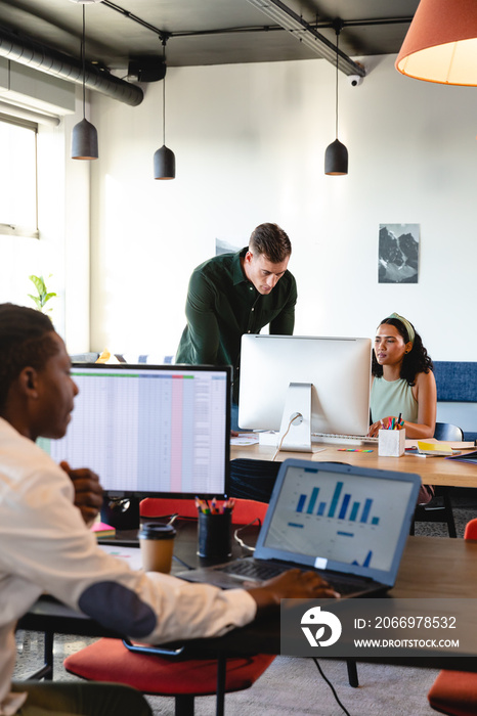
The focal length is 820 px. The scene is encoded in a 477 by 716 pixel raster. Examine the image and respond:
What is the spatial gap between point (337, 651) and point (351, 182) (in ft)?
20.6

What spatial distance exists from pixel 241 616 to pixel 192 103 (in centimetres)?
694

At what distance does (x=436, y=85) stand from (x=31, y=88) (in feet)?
11.2

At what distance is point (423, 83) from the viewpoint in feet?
22.9

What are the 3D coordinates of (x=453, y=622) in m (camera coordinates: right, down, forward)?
(0.38, 0.46, 1.44)

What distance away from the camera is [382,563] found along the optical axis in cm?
156

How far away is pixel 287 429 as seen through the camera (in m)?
3.22

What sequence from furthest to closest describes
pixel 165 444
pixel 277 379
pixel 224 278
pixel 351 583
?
pixel 224 278, pixel 277 379, pixel 165 444, pixel 351 583

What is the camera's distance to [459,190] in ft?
22.9

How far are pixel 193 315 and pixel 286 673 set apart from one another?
159 cm

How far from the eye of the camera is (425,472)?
294 centimetres

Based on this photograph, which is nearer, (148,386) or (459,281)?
(148,386)

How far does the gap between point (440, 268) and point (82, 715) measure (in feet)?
19.7

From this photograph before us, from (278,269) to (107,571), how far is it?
262 centimetres

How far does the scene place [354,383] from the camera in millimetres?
3158

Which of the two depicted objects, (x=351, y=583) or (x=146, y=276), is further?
(x=146, y=276)

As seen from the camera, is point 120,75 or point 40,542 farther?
point 120,75

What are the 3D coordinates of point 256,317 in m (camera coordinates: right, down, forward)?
(0.09, -0.20, 4.04)

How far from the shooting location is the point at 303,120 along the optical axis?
734 cm

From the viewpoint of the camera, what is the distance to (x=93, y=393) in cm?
210

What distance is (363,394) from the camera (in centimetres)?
317

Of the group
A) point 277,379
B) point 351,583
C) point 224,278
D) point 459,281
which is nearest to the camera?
point 351,583

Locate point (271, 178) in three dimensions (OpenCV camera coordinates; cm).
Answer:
(30, -163, 746)
